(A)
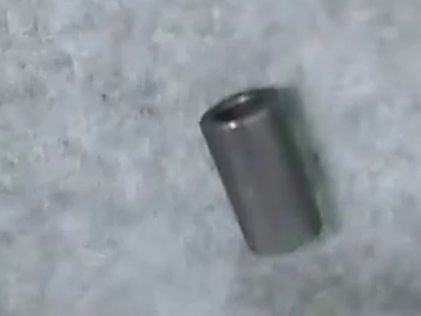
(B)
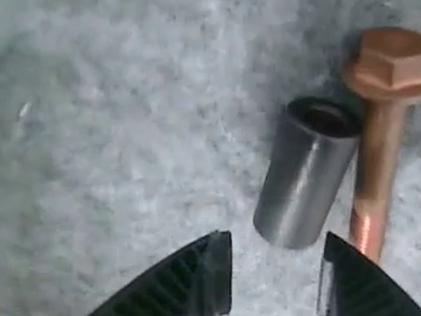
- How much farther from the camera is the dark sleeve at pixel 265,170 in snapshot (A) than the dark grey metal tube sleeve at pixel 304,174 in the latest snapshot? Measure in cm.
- 2.8 cm
